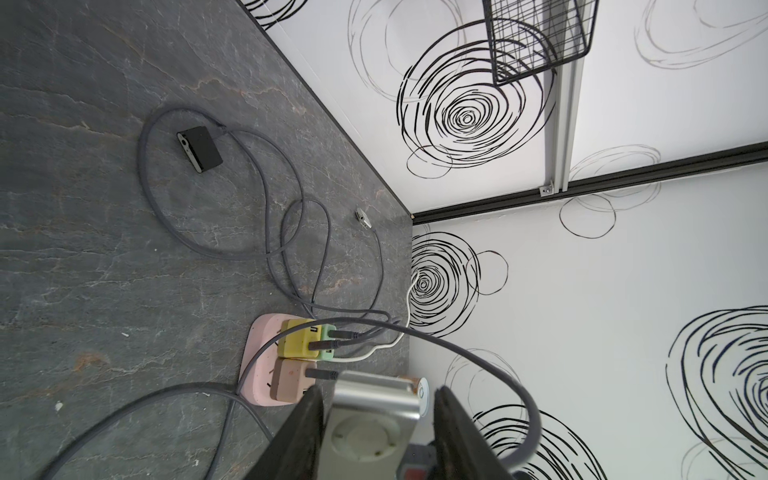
Question: Could you work out how far sideways the hand must move to line up with the pink power strip?
Answer: 13.6cm left

Question: left or right for the small black box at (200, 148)
Answer: left

Question: In the tool frame, what's the up-or-down component of the offset to the small black box from the tool axis?
Answer: 4.3cm up

Question: Along the gripper's forward direction, how far do the fingertips have left to the small black box?
Answer: roughly 23.9cm

